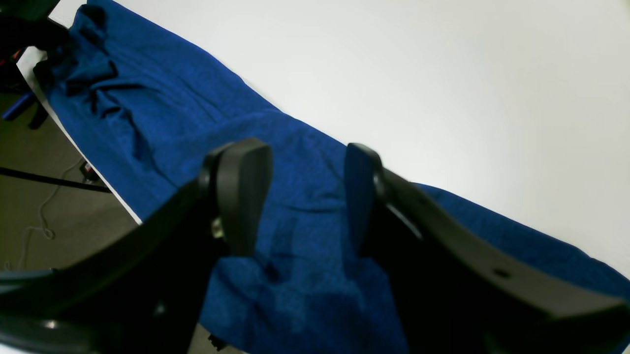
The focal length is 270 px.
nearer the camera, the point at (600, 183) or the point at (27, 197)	the point at (600, 183)
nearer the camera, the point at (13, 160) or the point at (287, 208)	the point at (287, 208)
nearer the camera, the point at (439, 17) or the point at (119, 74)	the point at (439, 17)
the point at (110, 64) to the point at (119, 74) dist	2.0 cm
